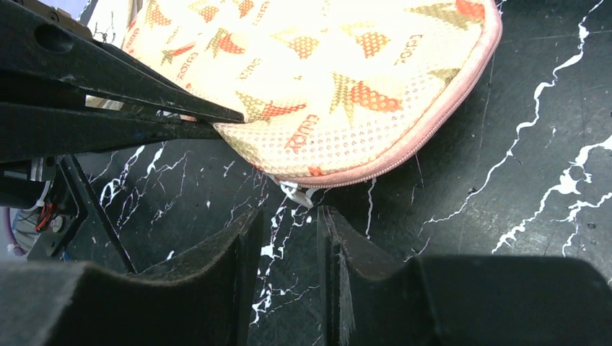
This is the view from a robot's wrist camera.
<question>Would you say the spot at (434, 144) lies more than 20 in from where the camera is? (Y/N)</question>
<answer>N</answer>
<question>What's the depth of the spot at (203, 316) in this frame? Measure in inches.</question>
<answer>2.5 in</answer>
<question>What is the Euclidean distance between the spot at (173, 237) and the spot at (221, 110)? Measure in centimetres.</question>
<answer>17.1 cm</answer>
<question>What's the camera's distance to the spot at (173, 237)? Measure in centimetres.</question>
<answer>27.2 cm</answer>
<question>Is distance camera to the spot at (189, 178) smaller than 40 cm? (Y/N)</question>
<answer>Y</answer>
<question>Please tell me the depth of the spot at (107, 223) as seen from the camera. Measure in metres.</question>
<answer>0.330 m</answer>
